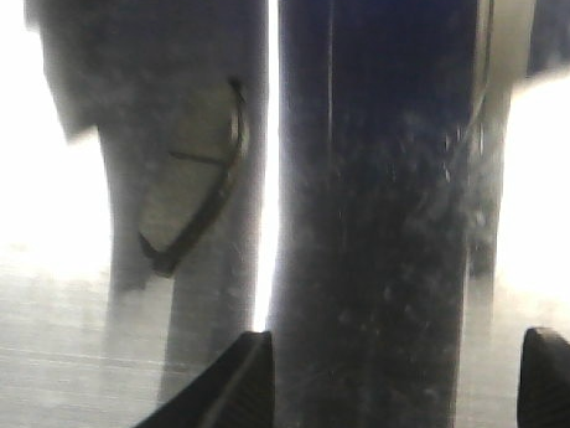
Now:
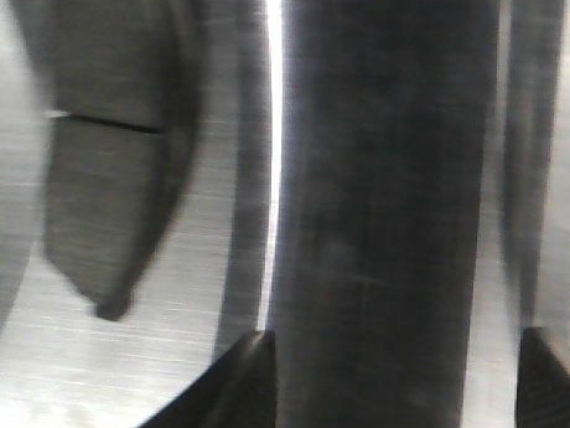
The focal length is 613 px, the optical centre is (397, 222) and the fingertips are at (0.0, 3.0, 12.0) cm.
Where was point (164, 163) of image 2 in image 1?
[220, 180]
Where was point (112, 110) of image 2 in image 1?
[201, 152]
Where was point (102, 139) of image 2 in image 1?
[191, 165]
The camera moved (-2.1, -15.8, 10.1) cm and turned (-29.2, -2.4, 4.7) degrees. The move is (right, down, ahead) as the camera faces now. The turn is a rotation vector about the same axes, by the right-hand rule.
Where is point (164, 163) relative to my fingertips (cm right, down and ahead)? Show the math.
Match in image 1: (220, 180)
Lens distortion: small
With the camera's turn undone = (220, 180) rotated by (29.2, 2.4, -4.7) degrees = (201, -157)
Disparity in y = -157 - 163 = -320 px
Pixels from centre = -157 - 222 = -379 px
Depth = (focal length × move down - pixels from centre × move ahead) / disparity = (613 × (-15.8) - (-379) × 10.1) / (-320) = (-9685.4 - (-3827.9)) / (-320) = -5857.5 / (-320) = 18.3 cm
Right of the camera = (x - centre x) × depth / focal length = (164 - 397) × 18.3 / 613 = -7.0 cm
Down from the camera = (y - centre y) × depth / focal length = (163 - 222) × 18.3 / 613 = -1.8 cm
Offset = (right, down, depth) - fingertips = (-7.0, -1.8, 18.3) - (0.0, 3.0, 12.0) = (-7.0, -4.8, 6.3) cm
Between the fingers? no
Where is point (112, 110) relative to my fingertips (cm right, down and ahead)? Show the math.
Match in image 1: (201, 152)
Lens distortion: small
With the camera's turn undone = (201, 152) rotated by (29.2, 2.4, -4.7) degrees = (170, -193)
Disparity in y = -193 - 110 = -303 px
Pixels from centre = -193 - 222 = -415 px
Depth = (focal length × move down - pixels from centre × move ahead) / disparity = (613 × (-15.8) - (-415) × 10.1) / (-303) = (-9685.4 - (-4191.5)) / (-303) = -5493.9 / (-303) = 18.1 cm
Right of the camera = (x - centre x) × depth / focal length = (112 - 397) × 18.1 / 613 = -8.4 cm
Down from the camera = (y - centre y) × depth / focal length = (110 - 222) × 18.1 / 613 = -3.3 cm
Offset = (right, down, depth) - fingertips = (-8.4, -3.3, 18.1) - (0.0, 3.0, 12.0) = (-8.4, -6.3, 6.1) cm
Between the fingers? no
